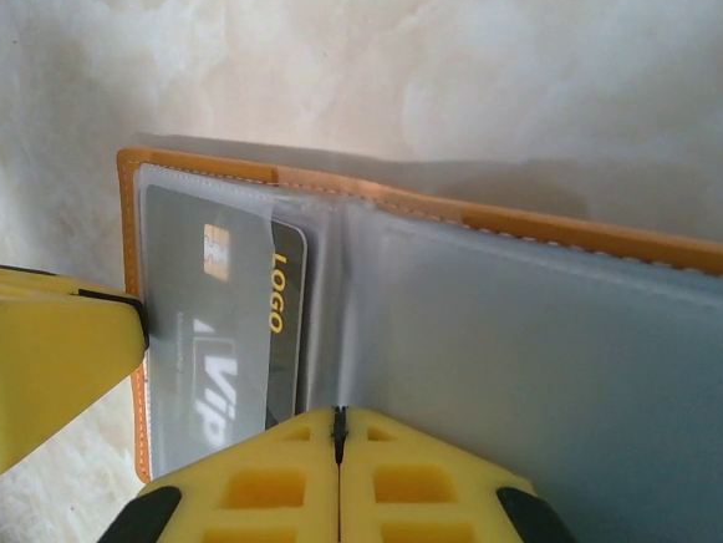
The horizontal and vertical correction to target the card holder near [517, 334] is 2 centimetres right and 3 centimetres up.
